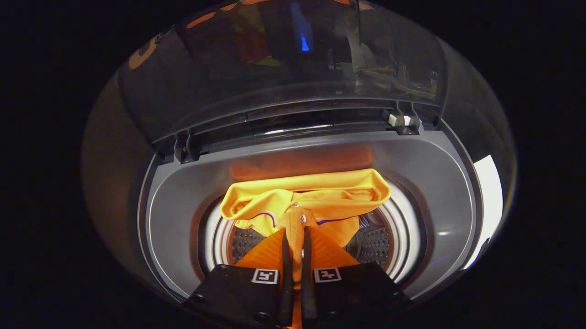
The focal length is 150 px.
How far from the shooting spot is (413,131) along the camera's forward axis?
10.4 cm

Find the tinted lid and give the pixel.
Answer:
[284, 68]

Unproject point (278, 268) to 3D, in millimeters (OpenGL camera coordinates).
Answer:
(-11, -69, -73)

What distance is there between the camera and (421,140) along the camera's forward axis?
0.100m

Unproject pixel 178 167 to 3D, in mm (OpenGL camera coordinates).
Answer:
(-117, 4, -115)

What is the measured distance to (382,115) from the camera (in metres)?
0.117

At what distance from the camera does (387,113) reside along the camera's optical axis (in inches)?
4.43

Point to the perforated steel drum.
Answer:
(376, 244)

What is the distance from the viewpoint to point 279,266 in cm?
7.6

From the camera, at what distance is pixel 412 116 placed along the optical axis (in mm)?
100

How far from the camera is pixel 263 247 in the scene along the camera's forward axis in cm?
9.7

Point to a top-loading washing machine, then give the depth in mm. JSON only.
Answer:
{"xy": [425, 183], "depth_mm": 121}

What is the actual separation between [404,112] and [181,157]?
8.74 inches

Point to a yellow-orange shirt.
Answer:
[311,197]

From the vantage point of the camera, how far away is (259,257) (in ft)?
0.277

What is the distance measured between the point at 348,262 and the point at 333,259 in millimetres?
10
